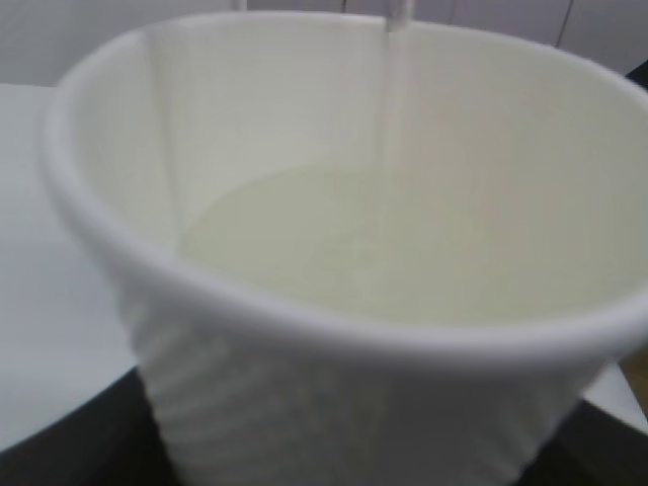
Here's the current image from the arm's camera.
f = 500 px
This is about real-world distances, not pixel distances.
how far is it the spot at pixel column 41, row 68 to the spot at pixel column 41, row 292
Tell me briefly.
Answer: Around 44.3 cm.
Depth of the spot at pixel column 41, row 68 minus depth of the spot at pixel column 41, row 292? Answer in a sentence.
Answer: It's 32.8 cm farther away.
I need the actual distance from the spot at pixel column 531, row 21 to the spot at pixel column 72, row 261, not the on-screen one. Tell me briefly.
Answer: roughly 93.6 cm
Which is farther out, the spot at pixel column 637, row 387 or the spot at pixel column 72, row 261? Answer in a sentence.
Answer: The spot at pixel column 72, row 261 sits farther back.
